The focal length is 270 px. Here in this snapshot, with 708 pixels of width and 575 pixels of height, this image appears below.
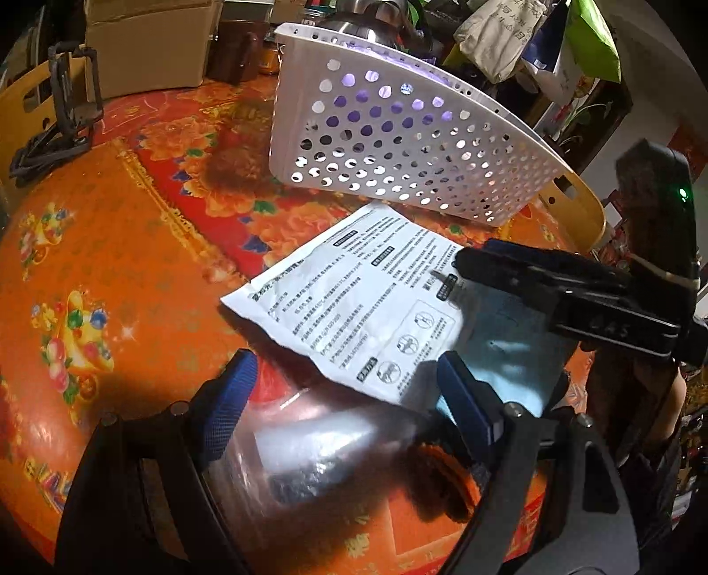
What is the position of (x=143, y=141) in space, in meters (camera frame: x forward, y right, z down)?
(0.194, -0.210, -0.142)

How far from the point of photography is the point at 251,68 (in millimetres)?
322

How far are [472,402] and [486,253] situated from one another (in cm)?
9.0

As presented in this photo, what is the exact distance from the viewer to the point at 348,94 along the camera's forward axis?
0.441 feet

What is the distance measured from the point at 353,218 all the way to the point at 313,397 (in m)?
0.132

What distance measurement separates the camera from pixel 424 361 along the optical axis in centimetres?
12.5

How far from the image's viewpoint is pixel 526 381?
0.118 metres

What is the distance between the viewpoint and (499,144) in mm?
168

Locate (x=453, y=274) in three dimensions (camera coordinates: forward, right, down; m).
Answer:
(0.162, 0.067, -0.003)

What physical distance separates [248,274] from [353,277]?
0.212 feet

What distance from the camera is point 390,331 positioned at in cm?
13.3

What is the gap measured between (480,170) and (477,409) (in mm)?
193

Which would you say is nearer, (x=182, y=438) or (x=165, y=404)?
(x=182, y=438)

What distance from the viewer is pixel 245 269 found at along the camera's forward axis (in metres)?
0.161

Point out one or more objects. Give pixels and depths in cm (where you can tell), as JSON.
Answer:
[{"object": "black stand", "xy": [71, 102]}, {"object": "flat white packet", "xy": [354, 301], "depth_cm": 14.4}, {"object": "white perforated basket", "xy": [398, 146], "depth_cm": 17.1}]

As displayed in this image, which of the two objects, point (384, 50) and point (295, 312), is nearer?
point (295, 312)

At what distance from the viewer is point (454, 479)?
9.3 centimetres
